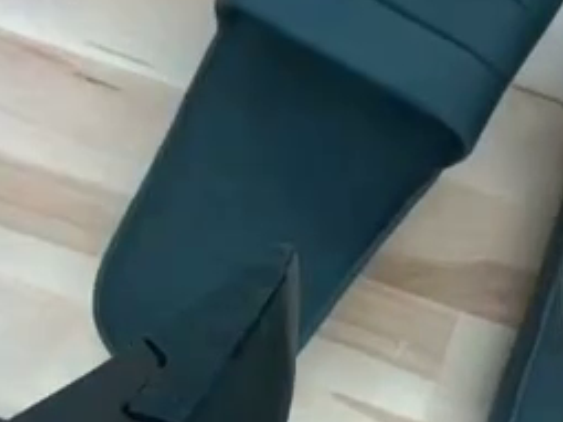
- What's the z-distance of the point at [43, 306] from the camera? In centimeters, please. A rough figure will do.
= 29
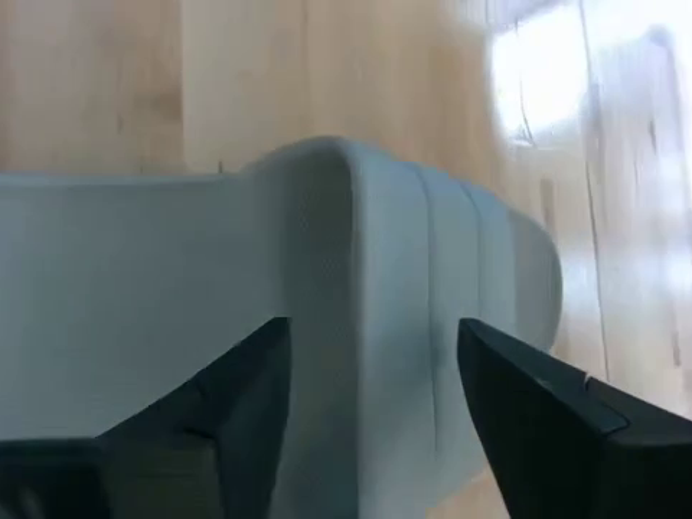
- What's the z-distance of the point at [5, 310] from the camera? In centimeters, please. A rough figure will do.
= 11
